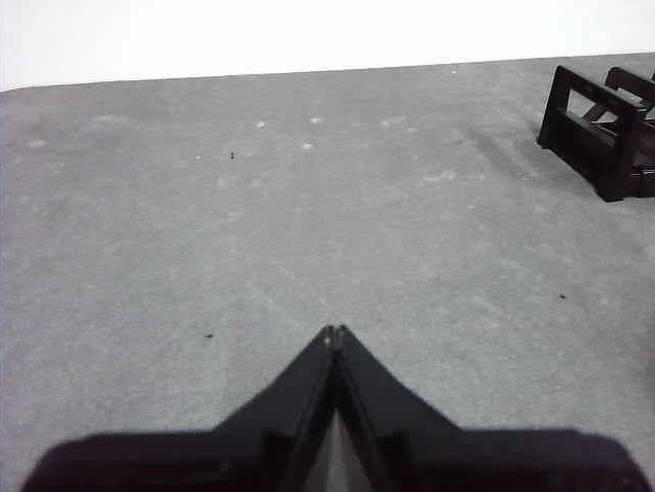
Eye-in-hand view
Q: how far the surface at <411, 412> from the surface at <443, 338>
In cm, please.
A: 19.6
Q: How much is the distance from the surface at <409, 97> to the surface at <24, 57>, in cm?
A: 53.5
Q: What's the distance from my viewpoint to the surface at <7, 342>, in cm?
A: 27.7
Q: Looking at this photo, is the surface at <443, 338> farther from the camera than the surface at <411, 412>? (Y/N)
A: Y
Q: For this image, determine the depth of the surface at <114, 271>. In cm, please.
A: 32.8
